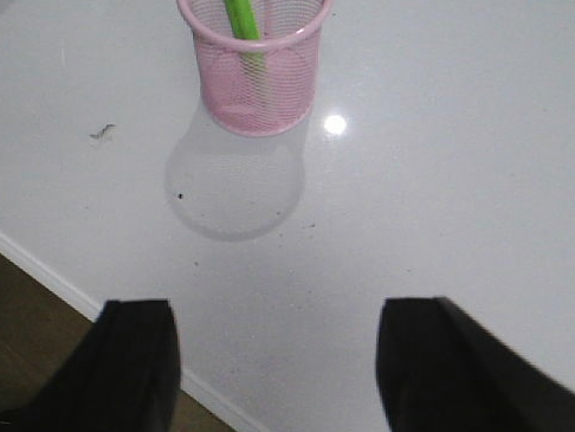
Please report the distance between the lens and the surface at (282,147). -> 0.397 m
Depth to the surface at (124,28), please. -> 0.435 m
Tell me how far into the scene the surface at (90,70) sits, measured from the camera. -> 0.419 m
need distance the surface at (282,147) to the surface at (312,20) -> 0.103 m
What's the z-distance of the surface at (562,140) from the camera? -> 0.405 m
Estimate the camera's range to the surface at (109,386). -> 0.088 m
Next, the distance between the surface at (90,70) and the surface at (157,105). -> 0.061 m
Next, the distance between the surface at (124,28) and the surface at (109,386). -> 0.397 m
